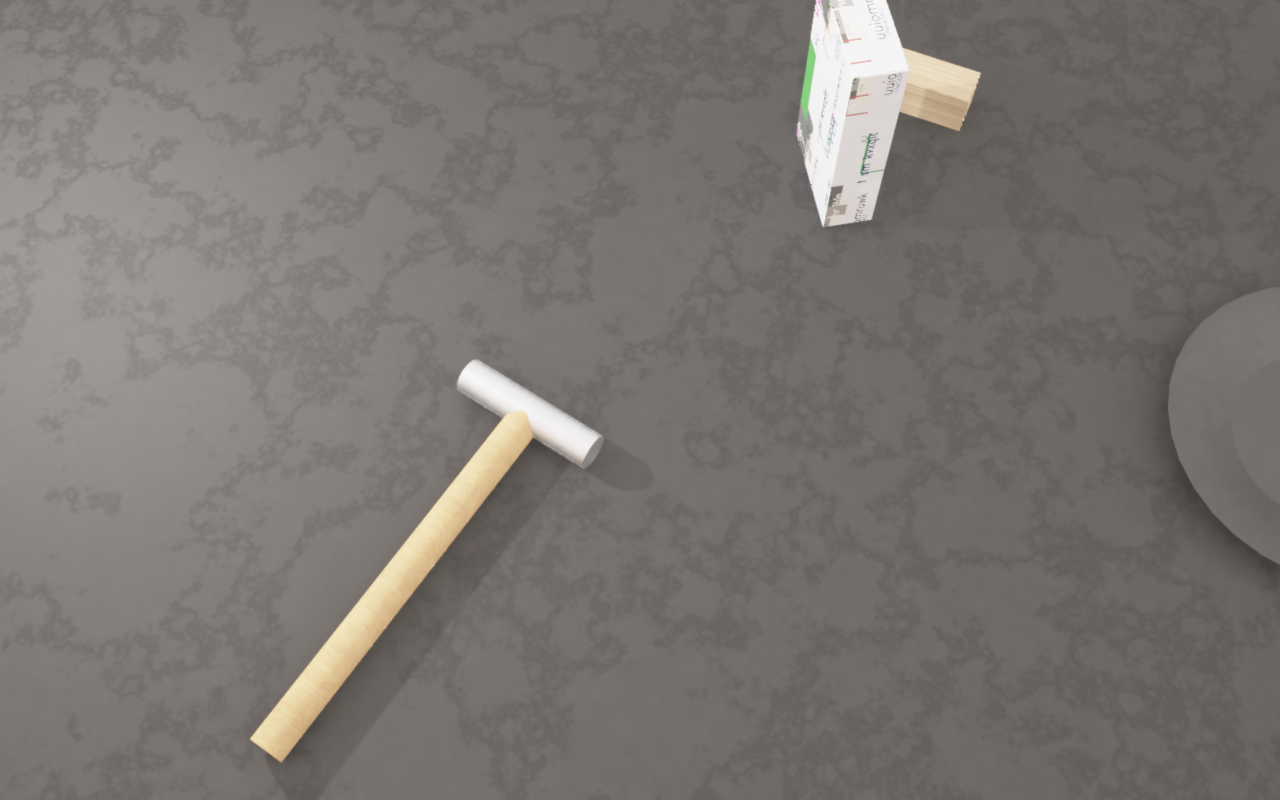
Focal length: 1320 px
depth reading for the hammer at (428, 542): 0.888 m
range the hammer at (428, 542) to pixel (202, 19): 0.534 m
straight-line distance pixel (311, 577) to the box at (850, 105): 0.487 m
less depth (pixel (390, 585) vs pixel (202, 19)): pixel (390, 585)
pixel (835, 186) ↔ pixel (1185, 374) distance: 0.284 m
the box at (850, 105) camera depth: 0.892 m
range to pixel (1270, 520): 0.903 m
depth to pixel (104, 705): 0.868 m
